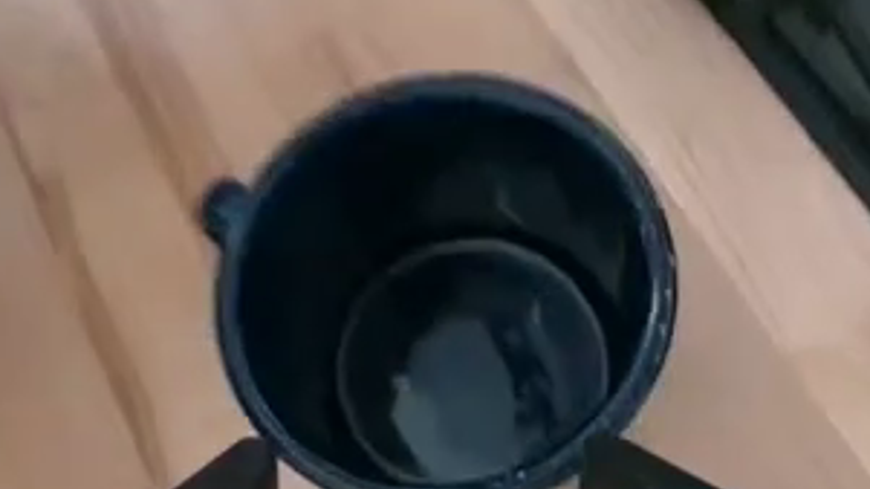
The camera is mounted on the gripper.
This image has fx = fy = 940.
Operator: Find the true width of the black cup located at (x=446, y=270). Use a full sentence.
Robot: To fit around the black cup located at (x=446, y=270), the fingers should spread 0.100 m.
Operator: what depth is the black cup located at (x=446, y=270) at
Use a full sentence.
Robot: The distance between the lens and the black cup located at (x=446, y=270) is 0.290 m.
